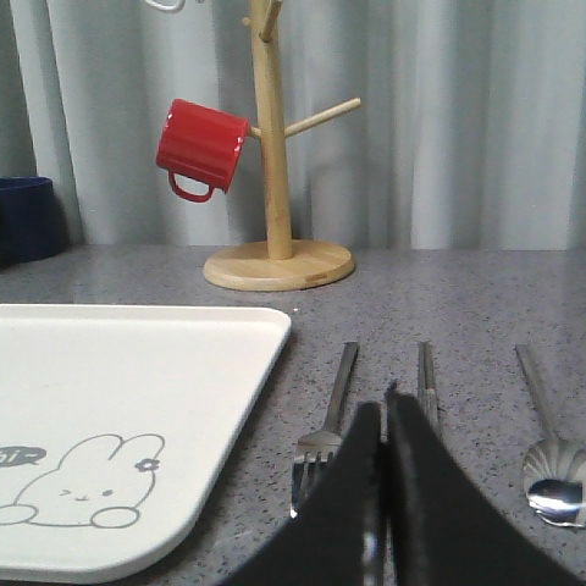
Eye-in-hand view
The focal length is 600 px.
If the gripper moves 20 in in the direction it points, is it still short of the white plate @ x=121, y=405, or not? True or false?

false

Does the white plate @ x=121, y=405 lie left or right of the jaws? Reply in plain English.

Horizontally, the white plate @ x=121, y=405 is offset from the gripper to the left.

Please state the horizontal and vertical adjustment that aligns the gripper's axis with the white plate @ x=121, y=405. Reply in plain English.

The in-plane displacement from the gripper axis to the white plate @ x=121, y=405 amounts to 6.1 in left and 4.8 in down.

